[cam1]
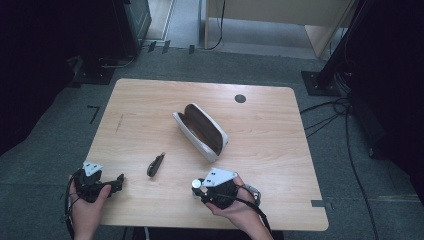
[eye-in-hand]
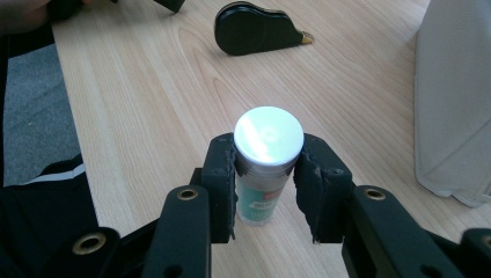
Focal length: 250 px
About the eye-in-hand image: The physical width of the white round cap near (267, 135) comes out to 2.5 cm.
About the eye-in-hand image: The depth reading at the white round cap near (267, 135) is 9.1 cm.
